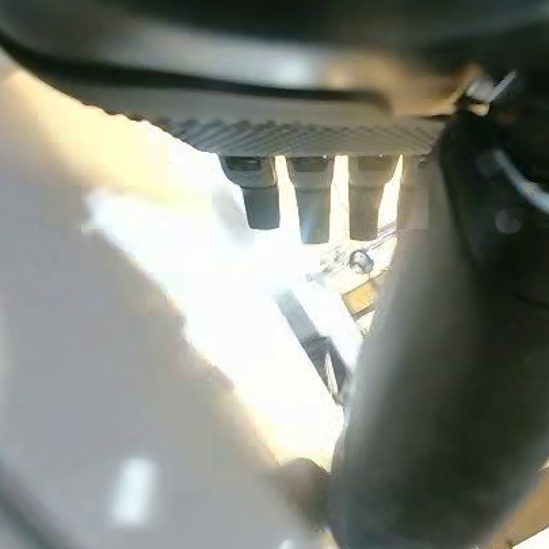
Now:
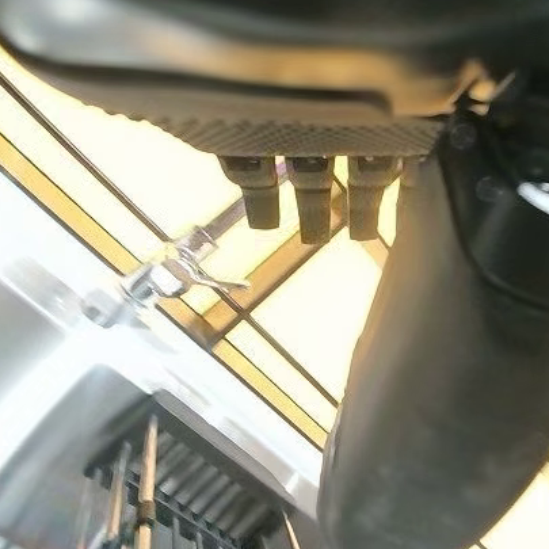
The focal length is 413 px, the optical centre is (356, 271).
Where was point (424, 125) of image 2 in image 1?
on the gripper
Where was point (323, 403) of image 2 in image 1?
hidden
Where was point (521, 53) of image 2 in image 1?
on the gripper
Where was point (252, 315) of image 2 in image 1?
hidden
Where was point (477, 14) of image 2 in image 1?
on the gripper
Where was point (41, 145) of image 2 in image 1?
hidden
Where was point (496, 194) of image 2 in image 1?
on the gripper
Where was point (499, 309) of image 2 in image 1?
on the gripper
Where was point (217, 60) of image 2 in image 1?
on the gripper
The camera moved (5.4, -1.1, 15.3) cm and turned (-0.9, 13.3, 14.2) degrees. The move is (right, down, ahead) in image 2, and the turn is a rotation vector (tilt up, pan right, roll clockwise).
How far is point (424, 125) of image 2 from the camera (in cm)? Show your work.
Same point in image 1: it moves with the camera, so can't triangulate
Depth ≈ 6.7 cm
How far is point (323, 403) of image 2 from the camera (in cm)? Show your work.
Same point in image 1: hidden, so can't triangulate
Depth ≈ 67.7 cm
